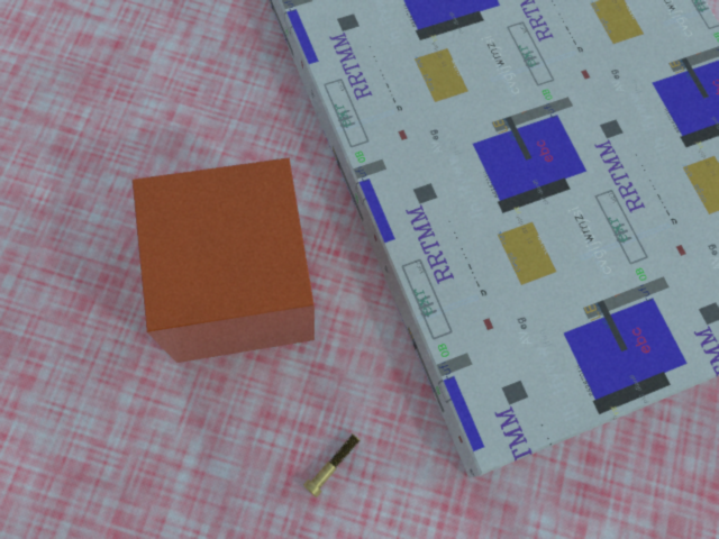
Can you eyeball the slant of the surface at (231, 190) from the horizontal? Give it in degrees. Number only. 0
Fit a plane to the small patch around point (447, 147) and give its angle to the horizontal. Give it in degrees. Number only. 0
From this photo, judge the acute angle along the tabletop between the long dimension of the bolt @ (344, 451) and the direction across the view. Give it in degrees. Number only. 49
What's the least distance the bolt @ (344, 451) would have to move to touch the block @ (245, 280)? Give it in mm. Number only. 35
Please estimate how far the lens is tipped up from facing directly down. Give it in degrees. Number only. 18
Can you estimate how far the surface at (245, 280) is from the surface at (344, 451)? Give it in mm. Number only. 70
